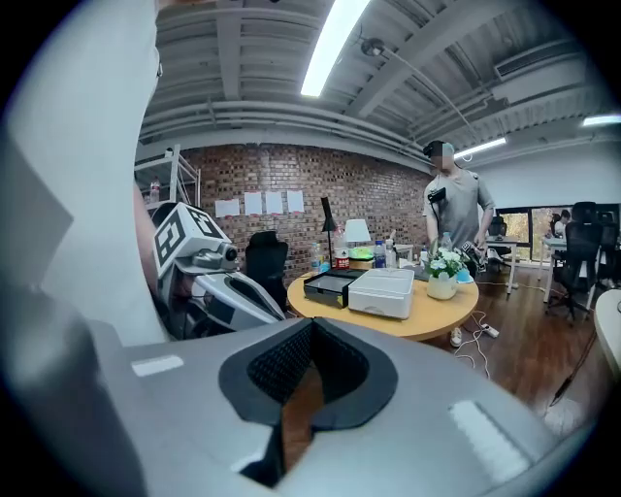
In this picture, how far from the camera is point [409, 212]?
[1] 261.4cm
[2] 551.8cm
1

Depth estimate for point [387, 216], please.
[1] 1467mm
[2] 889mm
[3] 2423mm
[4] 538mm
3

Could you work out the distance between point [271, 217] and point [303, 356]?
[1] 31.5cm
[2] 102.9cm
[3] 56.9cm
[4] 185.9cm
4

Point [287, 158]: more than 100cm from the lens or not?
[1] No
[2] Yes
2

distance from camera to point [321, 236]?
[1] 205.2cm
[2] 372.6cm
1

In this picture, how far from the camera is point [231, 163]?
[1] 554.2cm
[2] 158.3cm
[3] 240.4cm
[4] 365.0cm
2

